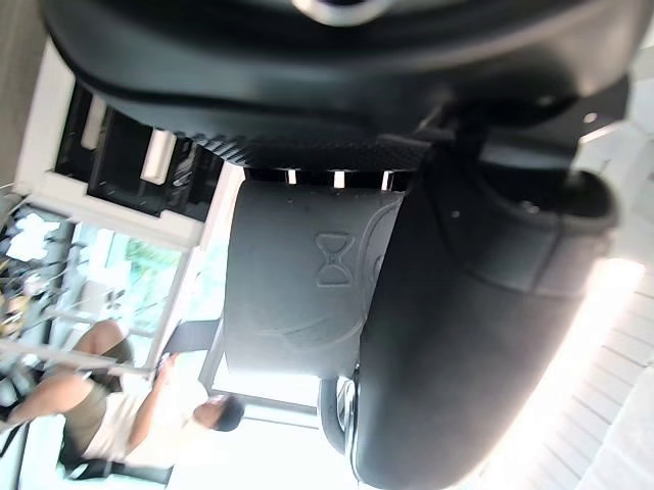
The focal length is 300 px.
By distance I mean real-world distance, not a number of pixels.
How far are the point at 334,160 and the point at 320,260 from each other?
0.03 m

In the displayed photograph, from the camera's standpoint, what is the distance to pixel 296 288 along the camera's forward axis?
0.274ft

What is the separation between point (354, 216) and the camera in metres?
0.09

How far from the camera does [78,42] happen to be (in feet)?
0.13

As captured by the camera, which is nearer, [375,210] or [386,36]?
[386,36]

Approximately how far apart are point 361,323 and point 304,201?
0.04 m

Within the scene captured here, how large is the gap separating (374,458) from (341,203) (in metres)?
0.07

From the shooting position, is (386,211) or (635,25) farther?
(386,211)

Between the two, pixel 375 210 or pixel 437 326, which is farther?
pixel 375 210

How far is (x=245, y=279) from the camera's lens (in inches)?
3.31

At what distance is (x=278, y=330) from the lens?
0.09 meters

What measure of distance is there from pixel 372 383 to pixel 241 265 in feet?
0.15

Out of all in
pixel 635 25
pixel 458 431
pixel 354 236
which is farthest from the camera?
pixel 354 236

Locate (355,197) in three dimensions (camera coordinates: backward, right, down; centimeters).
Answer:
(-8.9, 0.4, -1.8)

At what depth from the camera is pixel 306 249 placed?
0.275 feet

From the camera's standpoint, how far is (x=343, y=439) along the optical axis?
8.6cm

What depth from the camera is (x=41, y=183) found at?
124.7 centimetres

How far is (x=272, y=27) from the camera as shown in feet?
0.12

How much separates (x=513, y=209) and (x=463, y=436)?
0.05 m

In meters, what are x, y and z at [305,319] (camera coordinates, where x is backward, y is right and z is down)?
(-0.084, -0.010, 0.016)

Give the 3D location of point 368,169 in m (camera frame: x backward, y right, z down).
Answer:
(-0.084, 0.007, -0.025)

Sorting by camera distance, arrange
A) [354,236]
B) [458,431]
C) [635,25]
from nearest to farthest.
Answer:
[635,25] < [458,431] < [354,236]

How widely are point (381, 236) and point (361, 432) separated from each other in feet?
0.16
